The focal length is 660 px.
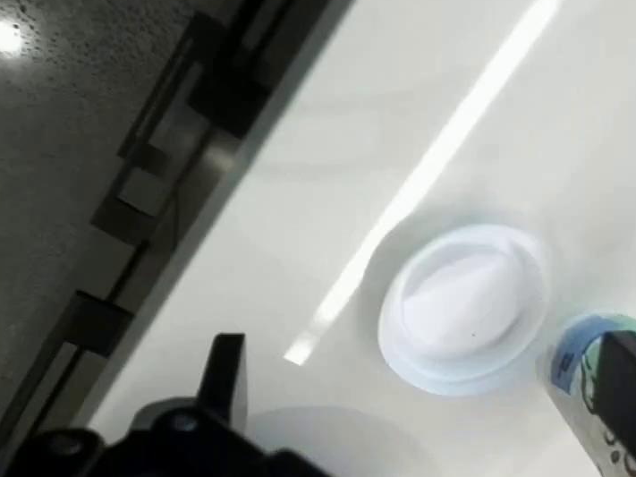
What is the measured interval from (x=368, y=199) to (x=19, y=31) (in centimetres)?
92.9

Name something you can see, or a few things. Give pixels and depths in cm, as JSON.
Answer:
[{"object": "lid", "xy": [464, 305], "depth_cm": 34.0}]

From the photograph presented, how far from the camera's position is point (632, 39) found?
11.94 inches

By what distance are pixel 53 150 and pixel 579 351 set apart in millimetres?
987

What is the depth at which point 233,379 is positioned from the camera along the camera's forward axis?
13.0 cm

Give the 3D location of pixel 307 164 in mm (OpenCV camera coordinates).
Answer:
(-5, -33, 297)

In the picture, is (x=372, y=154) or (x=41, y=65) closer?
(x=372, y=154)

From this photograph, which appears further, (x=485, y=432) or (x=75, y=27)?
(x=75, y=27)

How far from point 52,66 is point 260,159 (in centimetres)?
90.0

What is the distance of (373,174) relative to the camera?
0.305 meters

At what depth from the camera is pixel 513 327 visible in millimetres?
351

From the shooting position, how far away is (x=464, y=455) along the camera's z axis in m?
0.380

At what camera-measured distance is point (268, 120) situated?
29.8 centimetres

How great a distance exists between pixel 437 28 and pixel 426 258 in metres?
0.107

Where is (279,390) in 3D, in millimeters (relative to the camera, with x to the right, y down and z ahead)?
(-20, 80, 340)

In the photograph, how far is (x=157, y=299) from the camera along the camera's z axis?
0.320 meters

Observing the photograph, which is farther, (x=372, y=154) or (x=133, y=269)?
(x=133, y=269)

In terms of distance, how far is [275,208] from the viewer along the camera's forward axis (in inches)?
11.89
